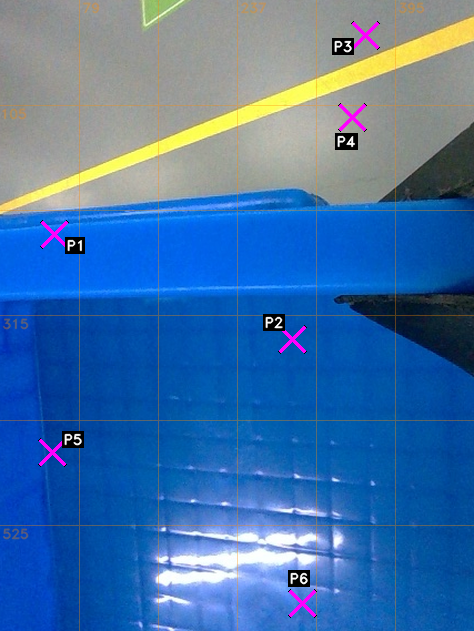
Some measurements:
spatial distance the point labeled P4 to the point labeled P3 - 8.6in
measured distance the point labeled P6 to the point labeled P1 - 10.2in
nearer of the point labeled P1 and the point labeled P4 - the point labeled P1
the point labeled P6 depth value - 10.1in
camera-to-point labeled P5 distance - 11.5in
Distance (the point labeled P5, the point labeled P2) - 6.9in
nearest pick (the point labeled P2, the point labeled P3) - the point labeled P2
